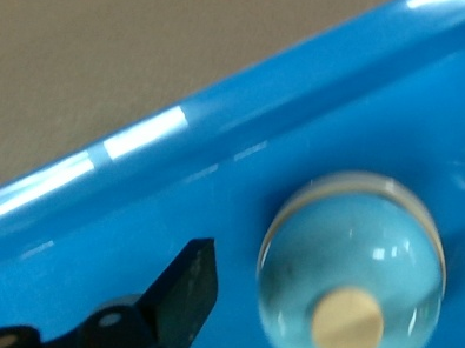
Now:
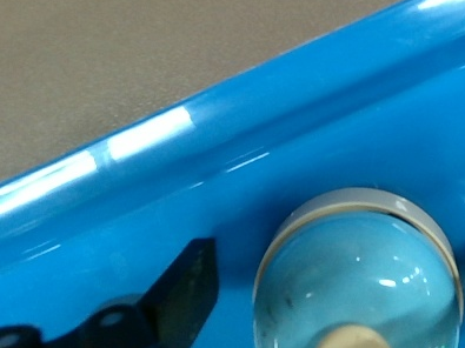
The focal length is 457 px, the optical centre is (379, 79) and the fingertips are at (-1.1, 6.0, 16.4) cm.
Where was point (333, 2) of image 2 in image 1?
[325, 5]
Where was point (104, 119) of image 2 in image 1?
[117, 114]
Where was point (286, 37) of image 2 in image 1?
[282, 36]
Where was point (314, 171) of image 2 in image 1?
[310, 158]
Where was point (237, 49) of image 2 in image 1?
[238, 49]
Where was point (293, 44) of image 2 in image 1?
[289, 42]
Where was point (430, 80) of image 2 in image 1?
[415, 73]
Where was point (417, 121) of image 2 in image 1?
[403, 110]
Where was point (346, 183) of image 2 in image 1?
[340, 166]
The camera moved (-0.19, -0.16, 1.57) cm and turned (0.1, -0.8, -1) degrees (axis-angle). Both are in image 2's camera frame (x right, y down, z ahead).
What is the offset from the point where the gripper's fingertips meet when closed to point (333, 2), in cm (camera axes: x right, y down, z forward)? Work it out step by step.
Same point in image 1: (325, 5)
Lens distortion: small
Without the rotation = (325, 5) rotated by (-0.1, 0.8, 1) degrees = (333, 5)
Shift in y = 5 - 2 = 3 px, too small to triangulate
Estimated depth ≈ 14.9 cm
Right of the camera = (x - centre x) · depth / focal length = (333 - 379) · 14.9 / 457 = -1.5 cm
Down from the camera = (y - centre y) · depth / focal length = (2 - 79) · 14.9 / 457 = -2.5 cm
Offset = (right, down, depth) - fingertips = (-1.5, -2.5, 14.9) - (-1.1, 6.0, 16.4) = (-0.4, -8.5, -1.5) cm
Between the fingers? no
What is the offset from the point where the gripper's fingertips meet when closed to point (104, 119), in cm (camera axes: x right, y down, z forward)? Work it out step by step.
Same point in image 1: (117, 114)
Lens distortion: small
Without the rotation = (117, 114) rotated by (-0.1, 0.8, 1) degrees = (125, 110)
Shift in x = 125 - 104 = 21 px
Pixels from centre = 125 - 379 = -254 px
Depth = (focal length · move right - pixels from centre · move ahead) / shift = (457 · (-0.19) - (-254) · 1.57) / 21 = (-86.83 - (-398.78)) / 21 = 311.95 / 21 = 14.9 cm
Right of the camera = (x - centre x) · depth / focal length = (104 - 379) · 14.9 / 457 = -9.0 cm
Down from the camera = (y - centre y) · depth / focal length = (119 - 79) · 14.9 / 457 = 1.3 cm
Offset = (right, down, depth) - fingertips = (-9.0, 1.3, 14.9) - (-1.1, 6.0, 16.4) = (-7.9, -4.7, -1.5) cm
Between the fingers? no
